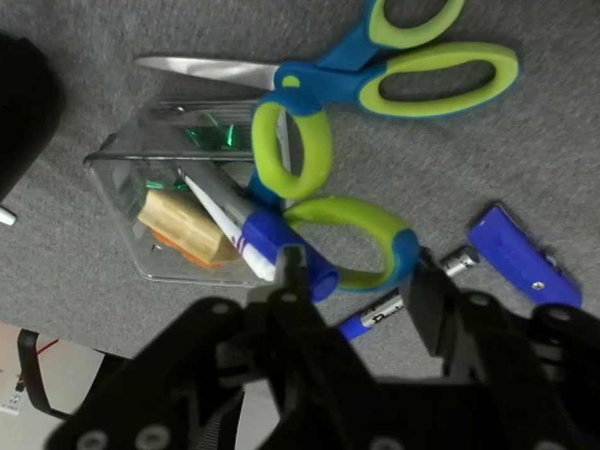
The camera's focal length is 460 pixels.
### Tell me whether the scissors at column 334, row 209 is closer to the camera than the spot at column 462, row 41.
yes

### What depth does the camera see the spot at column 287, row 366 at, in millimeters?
That's 105 mm.

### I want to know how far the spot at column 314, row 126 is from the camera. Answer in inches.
That's 6.9 in.

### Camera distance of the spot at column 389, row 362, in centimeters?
Approximately 49.2 cm.

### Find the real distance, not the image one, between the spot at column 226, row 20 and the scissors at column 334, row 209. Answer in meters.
Somewhere around 0.135 m.

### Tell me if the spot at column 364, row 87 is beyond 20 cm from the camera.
yes

